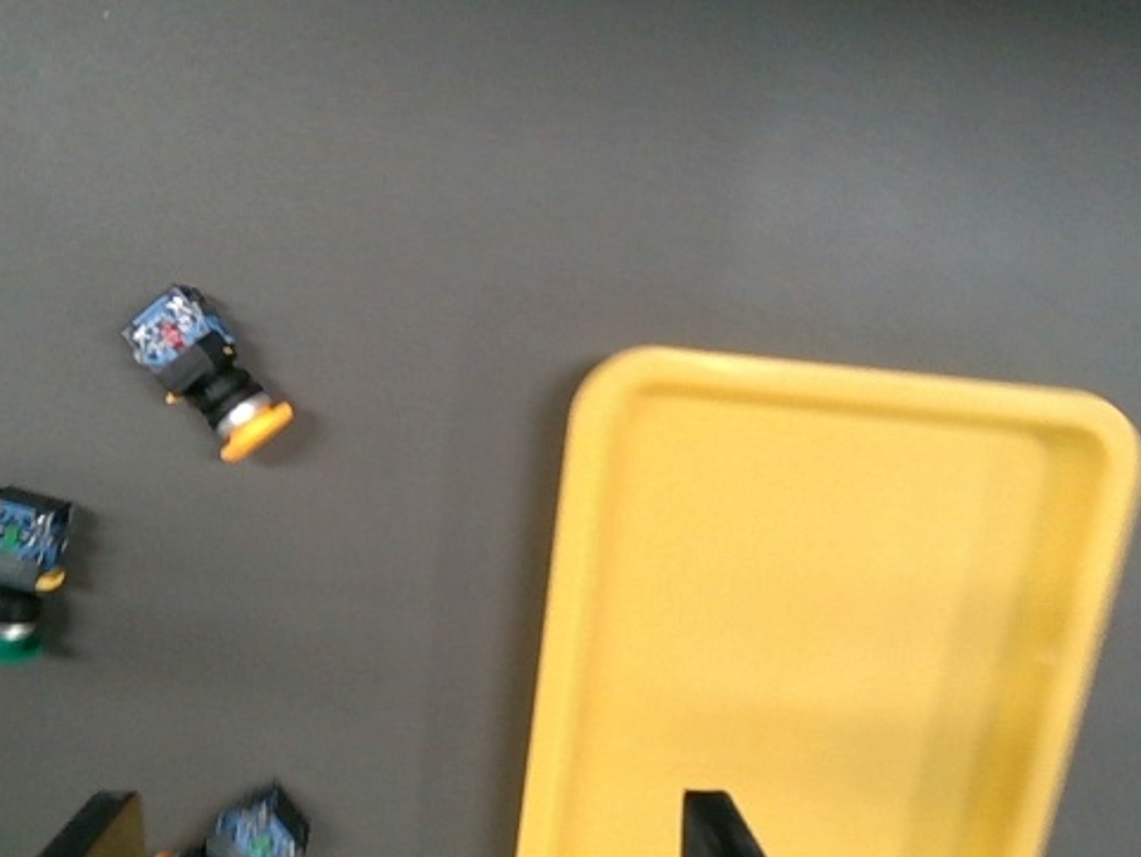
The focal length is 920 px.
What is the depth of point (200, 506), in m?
0.45
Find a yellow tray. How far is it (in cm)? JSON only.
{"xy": [829, 663], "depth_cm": 46.7}
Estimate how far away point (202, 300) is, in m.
0.42
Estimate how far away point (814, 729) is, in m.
0.47
